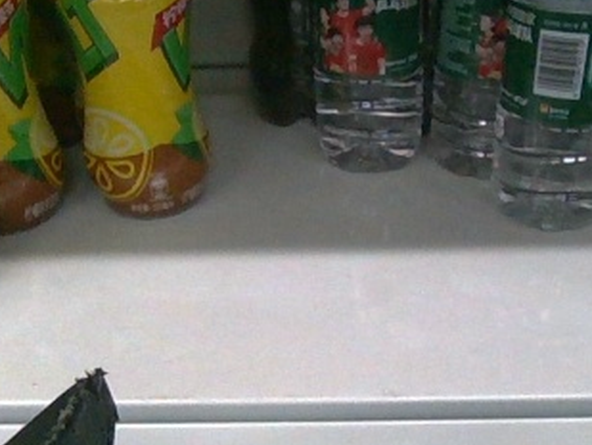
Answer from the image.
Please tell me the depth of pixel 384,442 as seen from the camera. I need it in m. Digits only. 0.290
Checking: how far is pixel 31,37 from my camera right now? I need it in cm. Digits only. 41.1
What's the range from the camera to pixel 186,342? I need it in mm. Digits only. 333
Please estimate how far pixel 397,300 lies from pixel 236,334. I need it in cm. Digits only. 7.5
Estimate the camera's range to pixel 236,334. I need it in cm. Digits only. 33.7
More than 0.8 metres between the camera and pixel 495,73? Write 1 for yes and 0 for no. 0
